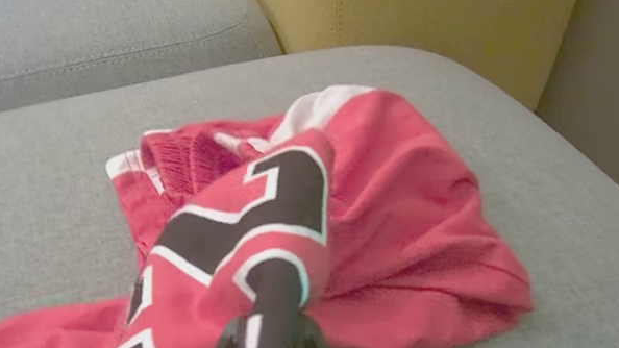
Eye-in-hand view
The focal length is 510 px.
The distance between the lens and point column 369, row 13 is 53.6 cm.
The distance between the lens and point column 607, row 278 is 24.9 cm.
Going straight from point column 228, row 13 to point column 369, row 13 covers 14.9 cm.
